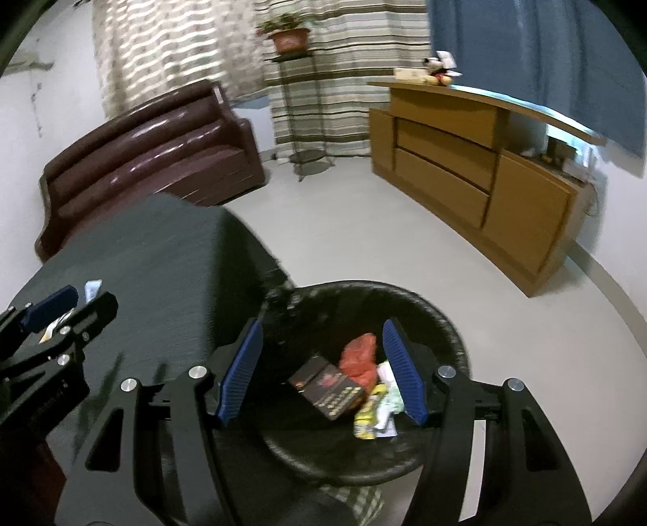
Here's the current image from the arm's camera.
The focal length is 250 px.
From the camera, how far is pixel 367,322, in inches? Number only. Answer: 12.5
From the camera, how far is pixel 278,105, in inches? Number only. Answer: 69.3
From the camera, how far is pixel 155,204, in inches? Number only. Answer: 17.0
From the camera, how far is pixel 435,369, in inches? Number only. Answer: 2.9
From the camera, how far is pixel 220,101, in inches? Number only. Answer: 62.4
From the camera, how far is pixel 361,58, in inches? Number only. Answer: 52.3
